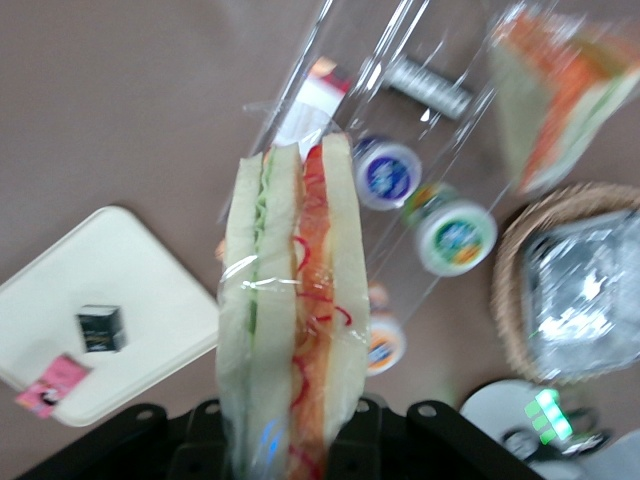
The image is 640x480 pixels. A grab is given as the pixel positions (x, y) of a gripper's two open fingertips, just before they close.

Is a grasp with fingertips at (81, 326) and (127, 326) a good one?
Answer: Yes

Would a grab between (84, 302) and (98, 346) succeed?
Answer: Yes

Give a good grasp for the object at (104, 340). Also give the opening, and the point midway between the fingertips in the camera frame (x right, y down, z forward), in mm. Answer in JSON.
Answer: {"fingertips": [[73, 311], [128, 311]], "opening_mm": 85, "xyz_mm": [-341, 109, 583]}

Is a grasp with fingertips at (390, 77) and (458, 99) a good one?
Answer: No

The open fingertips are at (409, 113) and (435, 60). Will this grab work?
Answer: Yes

